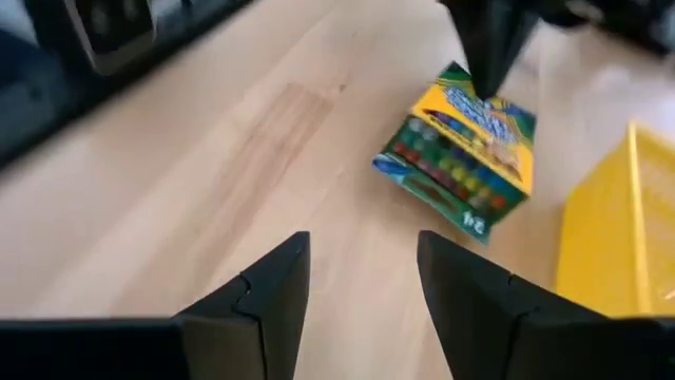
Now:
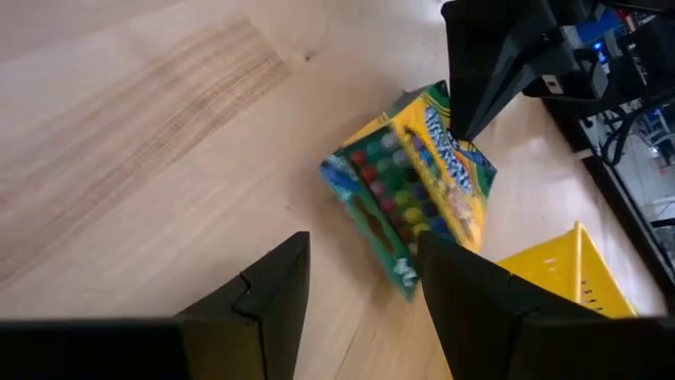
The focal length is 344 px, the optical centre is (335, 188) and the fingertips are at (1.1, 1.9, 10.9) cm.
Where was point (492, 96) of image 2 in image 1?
[501, 51]
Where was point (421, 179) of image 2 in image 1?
[454, 143]
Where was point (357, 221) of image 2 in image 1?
[416, 194]
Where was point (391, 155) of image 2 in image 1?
[422, 135]
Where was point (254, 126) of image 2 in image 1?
[319, 147]
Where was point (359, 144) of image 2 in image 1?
[395, 137]
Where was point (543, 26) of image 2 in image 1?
out of view
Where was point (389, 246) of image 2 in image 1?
[451, 206]
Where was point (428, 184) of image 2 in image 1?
[462, 145]
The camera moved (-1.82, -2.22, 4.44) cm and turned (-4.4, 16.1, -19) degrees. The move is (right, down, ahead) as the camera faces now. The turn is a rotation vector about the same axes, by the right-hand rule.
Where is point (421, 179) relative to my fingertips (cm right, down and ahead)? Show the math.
Same point in image 1: (454, 143)
Lens distortion: small
Without the rotation = (454, 143) rotated by (4.4, -16.1, 19) degrees = (367, 144)
Disparity in x = 367 - 421 = -54 px
Pixels from centre = 367 - 335 = 32 px
Depth = (focal length * move right - pixels from centre * move ahead) / disparity = (344 * (-1.82) - 32 * 4.44) / (-54) = (-626.08 - 142.08) / (-54) = -768.16 / (-54) = 14.2 cm
Right of the camera = (x - centre x) * depth / focal length = (421 - 335) * 14.2 / 344 = 3.6 cm
Down from the camera = (y - centre y) * depth / focal length = (179 - 188) * 14.2 / 344 = -0.4 cm
Offset = (right, down, depth) - fingertips = (3.6, -0.4, 14.2) - (1.1, 1.9, 10.9) = (2.5, -2.3, 3.3) cm
Between the fingers? no
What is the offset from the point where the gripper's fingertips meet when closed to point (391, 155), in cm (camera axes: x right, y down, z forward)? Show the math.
Same point in image 1: (422, 135)
Lens distortion: small
Without the rotation = (422, 135) rotated by (4.4, -16.1, 19) degrees = (342, 125)
Disparity in x = 342 - 391 = -49 px
Pixels from centre = 342 - 335 = 7 px
Depth = (focal length * move right - pixels from centre * move ahead) / disparity = (344 * (-1.82) - 7 * 4.44) / (-49) = (-626.08 - 31.08) / (-49) = -657.16 / (-49) = 13.4 cm
Right of the camera = (x - centre x) * depth / focal length = (391 - 335) * 13.4 / 344 = 2.2 cm
Down from the camera = (y - centre y) * depth / focal length = (155 - 188) * 13.4 / 344 = -1.3 cm
Offset = (right, down, depth) - fingertips = (2.2, -1.3, 13.4) - (1.1, 1.9, 10.9) = (1.1, -3.2, 2.5) cm
Between the fingers? no
